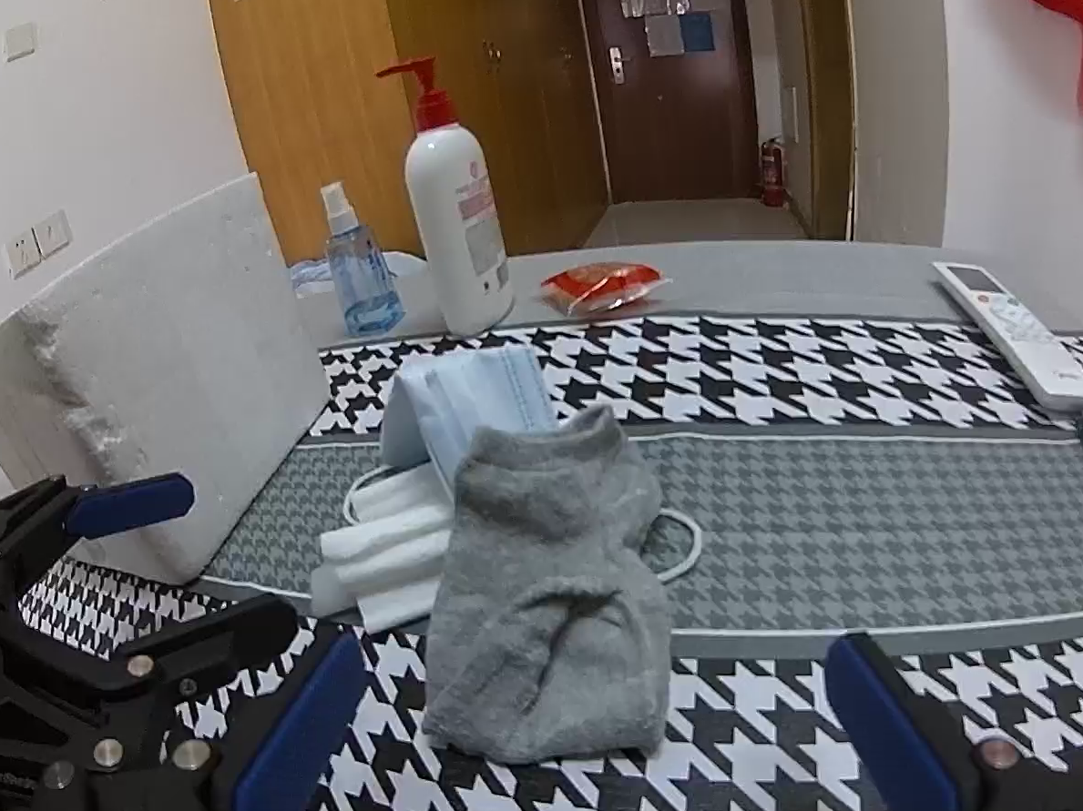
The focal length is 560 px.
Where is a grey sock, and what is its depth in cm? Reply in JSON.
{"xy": [546, 582], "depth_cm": 15.4}
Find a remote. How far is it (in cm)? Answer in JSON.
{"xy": [1015, 332], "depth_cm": 25.6}
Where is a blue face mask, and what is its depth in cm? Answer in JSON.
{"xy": [472, 400], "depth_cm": 18.8}
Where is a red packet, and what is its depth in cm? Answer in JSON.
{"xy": [604, 282], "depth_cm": 35.2}
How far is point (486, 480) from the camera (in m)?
0.177
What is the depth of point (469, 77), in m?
1.418
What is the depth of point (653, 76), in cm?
292.0
